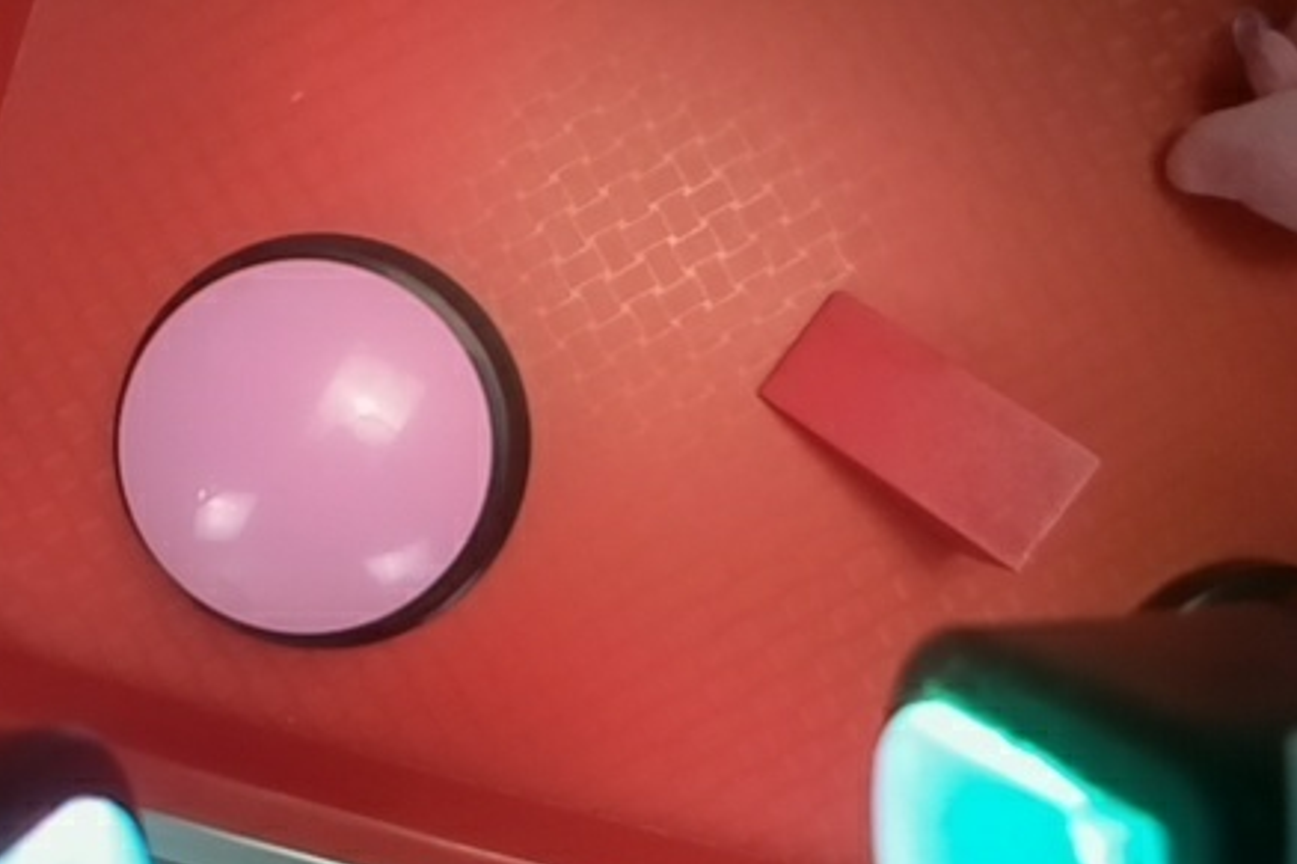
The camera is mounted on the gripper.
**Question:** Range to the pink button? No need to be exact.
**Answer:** 181 millimetres.

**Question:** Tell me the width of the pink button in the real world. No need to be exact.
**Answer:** 77 millimetres.

